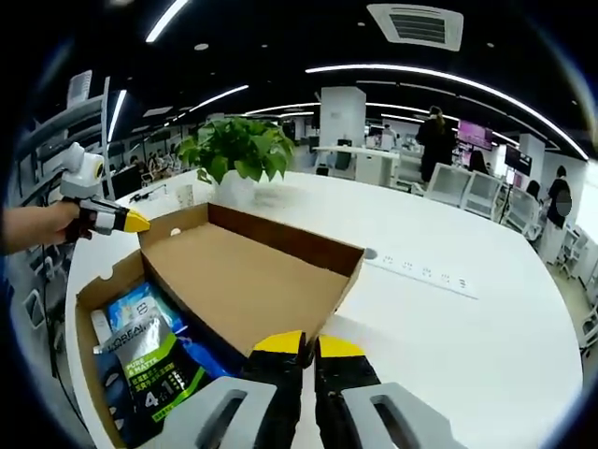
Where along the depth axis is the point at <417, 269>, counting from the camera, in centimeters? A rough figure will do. ~34 centimeters
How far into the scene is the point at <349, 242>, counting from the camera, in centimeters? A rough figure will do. ~43 centimeters
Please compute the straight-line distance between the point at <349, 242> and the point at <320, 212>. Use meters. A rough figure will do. ~0.17 meters
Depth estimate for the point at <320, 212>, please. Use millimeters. ~568 millimeters
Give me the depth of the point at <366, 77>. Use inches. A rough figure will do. ~138 inches
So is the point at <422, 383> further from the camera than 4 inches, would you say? Yes
